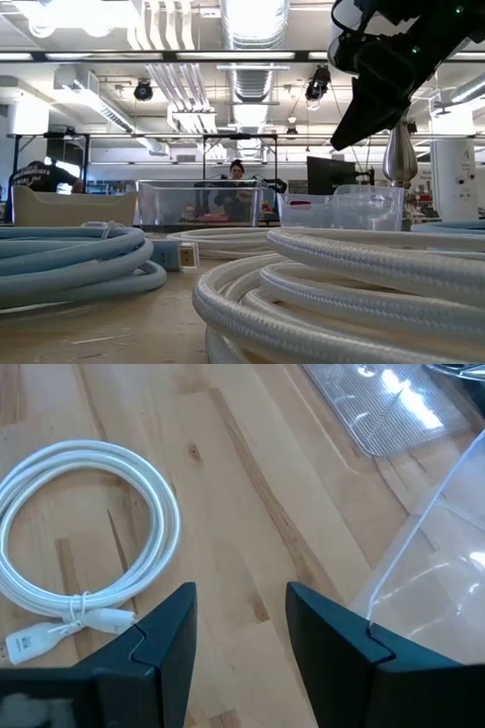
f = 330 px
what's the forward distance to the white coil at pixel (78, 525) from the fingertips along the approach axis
14.9 cm
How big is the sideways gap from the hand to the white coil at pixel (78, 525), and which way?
11.9 cm left
